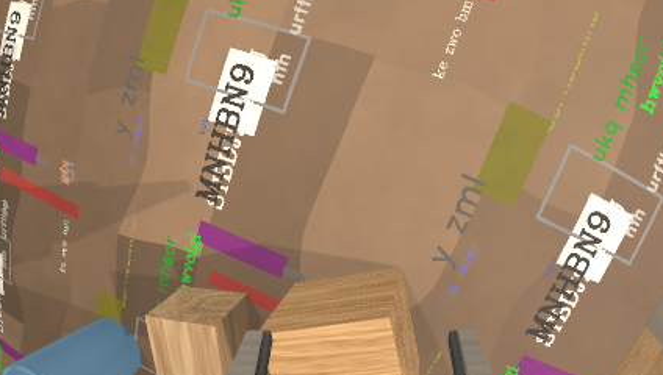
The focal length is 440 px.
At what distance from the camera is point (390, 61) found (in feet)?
0.685

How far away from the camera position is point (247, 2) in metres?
0.218

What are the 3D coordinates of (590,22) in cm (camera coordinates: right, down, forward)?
(12.3, -8.6, 18.2)

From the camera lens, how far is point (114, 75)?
24.3 centimetres

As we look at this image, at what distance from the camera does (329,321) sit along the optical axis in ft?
0.587

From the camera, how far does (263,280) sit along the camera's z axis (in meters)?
0.244

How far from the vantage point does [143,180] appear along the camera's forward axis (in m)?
0.251

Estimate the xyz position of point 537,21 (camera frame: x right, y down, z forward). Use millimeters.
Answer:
(96, -84, 189)

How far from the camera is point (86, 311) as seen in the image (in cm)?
28.3

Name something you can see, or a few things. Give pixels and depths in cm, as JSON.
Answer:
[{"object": "block", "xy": [197, 336], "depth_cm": 21.0}, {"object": "cube", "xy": [346, 355], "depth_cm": 17.5}]

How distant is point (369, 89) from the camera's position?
21.3 cm
